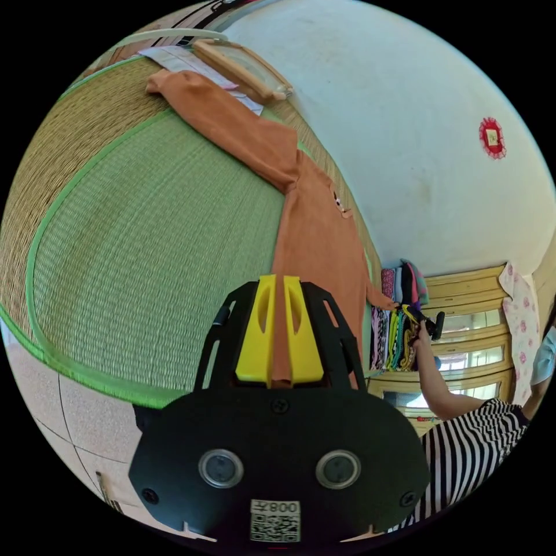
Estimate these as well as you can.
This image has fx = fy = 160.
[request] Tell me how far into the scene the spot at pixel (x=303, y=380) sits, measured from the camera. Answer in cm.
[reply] 6.2
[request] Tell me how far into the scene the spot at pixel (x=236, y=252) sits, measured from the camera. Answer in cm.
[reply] 27.3
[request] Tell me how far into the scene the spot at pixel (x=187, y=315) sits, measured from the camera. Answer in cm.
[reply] 19.6
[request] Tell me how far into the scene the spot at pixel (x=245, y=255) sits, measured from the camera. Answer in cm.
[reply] 28.9
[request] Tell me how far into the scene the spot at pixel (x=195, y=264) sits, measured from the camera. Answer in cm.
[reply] 21.5
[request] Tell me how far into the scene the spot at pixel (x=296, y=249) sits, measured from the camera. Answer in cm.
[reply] 39.9
